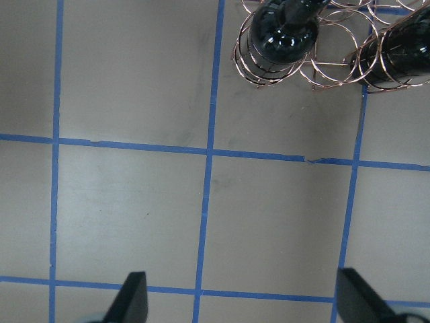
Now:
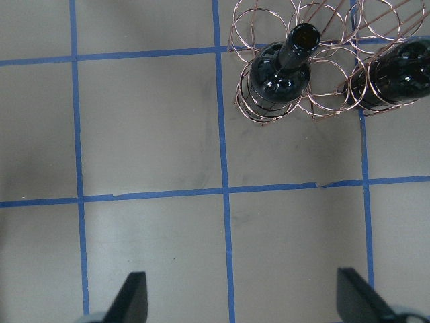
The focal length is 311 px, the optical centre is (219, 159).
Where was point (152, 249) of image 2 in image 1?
[126, 202]
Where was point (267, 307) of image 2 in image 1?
[235, 272]
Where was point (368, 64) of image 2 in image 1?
[383, 34]
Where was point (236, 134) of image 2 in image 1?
[228, 93]
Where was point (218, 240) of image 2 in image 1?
[195, 201]
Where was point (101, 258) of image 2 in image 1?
[73, 203]
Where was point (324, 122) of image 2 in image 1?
[325, 93]
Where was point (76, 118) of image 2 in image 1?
[58, 51]
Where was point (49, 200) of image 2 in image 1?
[22, 136]
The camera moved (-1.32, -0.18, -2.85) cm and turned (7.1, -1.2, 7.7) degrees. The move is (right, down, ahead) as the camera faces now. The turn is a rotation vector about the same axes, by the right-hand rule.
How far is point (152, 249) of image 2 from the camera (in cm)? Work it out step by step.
Same point in image 1: (126, 202)
Lens distortion: small
Without the rotation = (126, 202) rotated by (-7.1, 1.2, -7.7) degrees = (140, 254)
Parallax in x = 140 - 152 = -12 px
Pixels from centre = 140 - 219 = -79 px
Depth = (focal length * move right - pixels from centre * move ahead) / parallax = (311 * (-1.32) - (-79) * (-2.85)) / (-12) = (-410.52 - 225.15) / (-12) = -635.67 / (-12) = 53.0 cm
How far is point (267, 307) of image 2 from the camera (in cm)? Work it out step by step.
Same point in image 1: (235, 272)
Lens distortion: small
Without the rotation = (235, 272) rotated by (-7.1, 1.2, -7.7) degrees = (261, 314)
Parallax in y = 314 - 307 = 7 px, too small to triangulate
Depth by eye ≈ 52.1 cm
